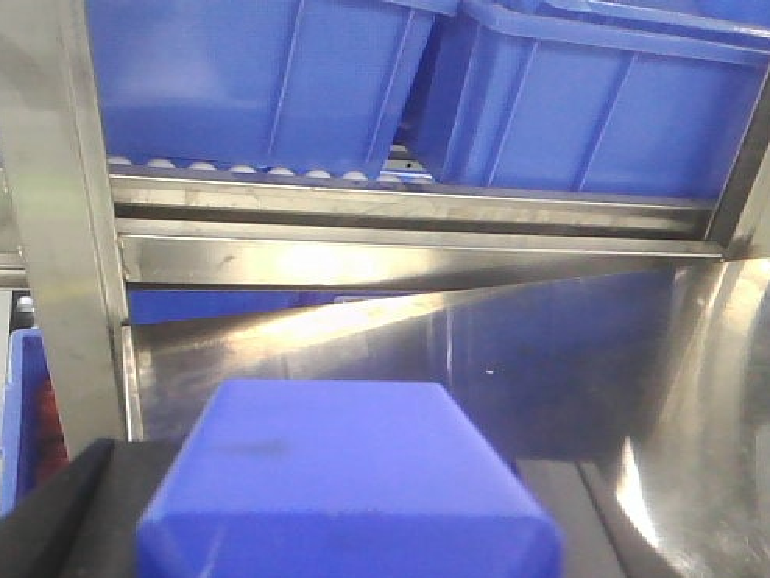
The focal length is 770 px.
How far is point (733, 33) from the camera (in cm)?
67.0
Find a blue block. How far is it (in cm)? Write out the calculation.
Location: (348, 561)
Endpoints: (139, 562), (560, 565)
Size in the image = √((560 - 139)² + (565 - 562)²) = 421 px
Real size ≈ 4.0 cm
Distance = focal length × real size / size in the image = 770 × 4.0 / 421 = 7.3 cm
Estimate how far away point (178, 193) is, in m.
0.59
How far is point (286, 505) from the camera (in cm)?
7.7
